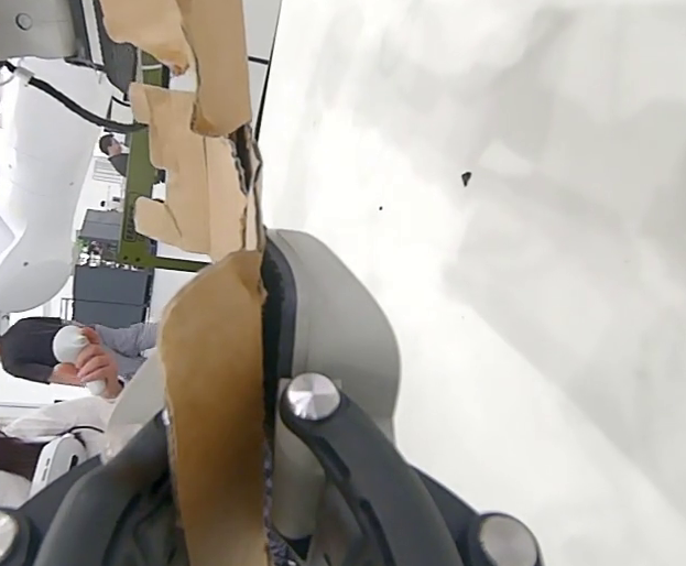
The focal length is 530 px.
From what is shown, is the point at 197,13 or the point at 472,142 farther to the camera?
the point at 472,142

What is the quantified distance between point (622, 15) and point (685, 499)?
0.582ft

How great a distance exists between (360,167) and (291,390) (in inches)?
13.96

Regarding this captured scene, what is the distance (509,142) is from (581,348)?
0.108 metres

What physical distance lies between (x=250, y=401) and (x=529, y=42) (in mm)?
238

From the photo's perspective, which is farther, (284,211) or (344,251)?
(284,211)

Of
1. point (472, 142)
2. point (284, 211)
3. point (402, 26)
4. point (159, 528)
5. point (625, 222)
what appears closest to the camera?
point (159, 528)

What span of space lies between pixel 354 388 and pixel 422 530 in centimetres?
3.6

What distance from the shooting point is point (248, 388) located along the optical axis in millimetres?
93

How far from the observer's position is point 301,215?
1.787ft

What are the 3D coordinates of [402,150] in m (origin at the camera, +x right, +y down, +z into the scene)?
(0.040, -0.092, 0.364)

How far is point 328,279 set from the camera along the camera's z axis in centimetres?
10.9

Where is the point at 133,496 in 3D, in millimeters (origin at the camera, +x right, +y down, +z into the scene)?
(-30, 31, 73)

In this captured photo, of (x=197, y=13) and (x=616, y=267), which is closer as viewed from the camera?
(x=197, y=13)

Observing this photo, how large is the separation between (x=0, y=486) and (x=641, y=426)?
35.90 inches

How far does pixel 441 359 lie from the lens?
0.316 m

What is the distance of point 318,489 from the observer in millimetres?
86

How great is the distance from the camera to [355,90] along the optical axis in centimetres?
43.5

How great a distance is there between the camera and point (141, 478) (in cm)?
7.6

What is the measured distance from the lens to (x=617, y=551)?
0.660 feet

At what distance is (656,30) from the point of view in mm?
195

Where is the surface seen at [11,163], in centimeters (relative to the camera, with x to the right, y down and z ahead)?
(-30.7, -11.2, 44.4)

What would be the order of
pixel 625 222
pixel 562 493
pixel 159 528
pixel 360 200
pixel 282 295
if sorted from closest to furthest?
pixel 159 528, pixel 282 295, pixel 625 222, pixel 562 493, pixel 360 200
